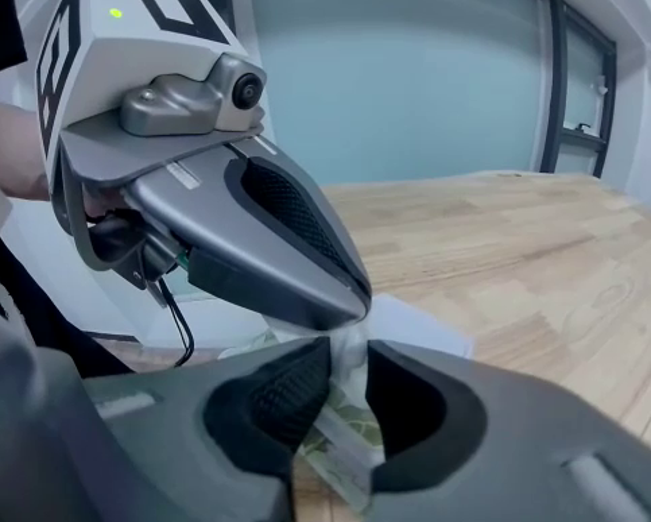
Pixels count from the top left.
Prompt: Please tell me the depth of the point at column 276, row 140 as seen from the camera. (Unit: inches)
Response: It's roughly 32.0 inches from the lens.

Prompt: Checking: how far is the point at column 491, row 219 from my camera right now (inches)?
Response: 12.8 inches.

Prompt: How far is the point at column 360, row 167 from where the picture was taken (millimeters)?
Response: I'd say 903 millimeters.

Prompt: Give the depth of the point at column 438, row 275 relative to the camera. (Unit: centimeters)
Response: Estimated at 24.1 centimeters.

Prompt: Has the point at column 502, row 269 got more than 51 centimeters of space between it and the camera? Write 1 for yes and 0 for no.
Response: 0

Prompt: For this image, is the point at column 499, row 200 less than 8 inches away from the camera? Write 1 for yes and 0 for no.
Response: 0

